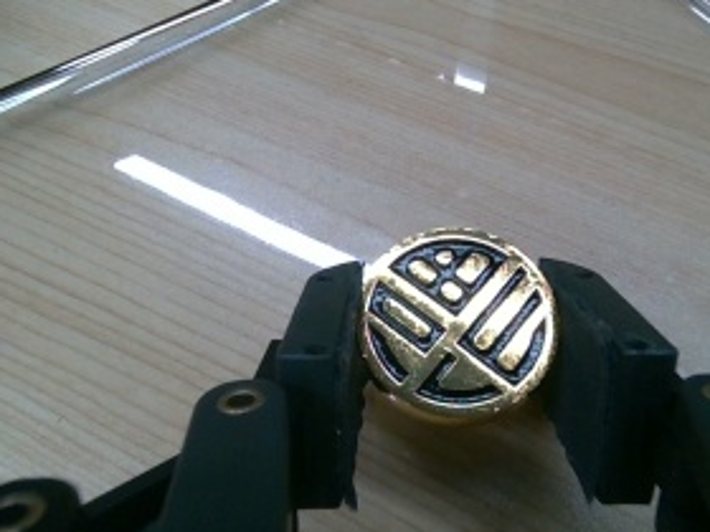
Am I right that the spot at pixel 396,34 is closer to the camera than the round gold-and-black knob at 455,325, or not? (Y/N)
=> N
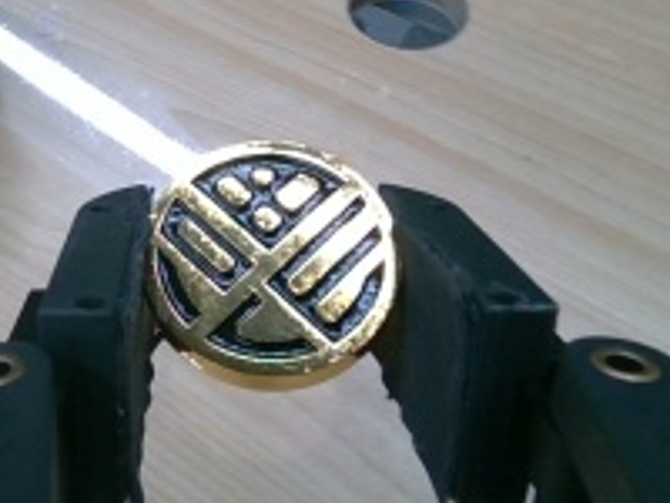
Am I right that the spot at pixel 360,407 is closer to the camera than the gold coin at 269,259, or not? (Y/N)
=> N
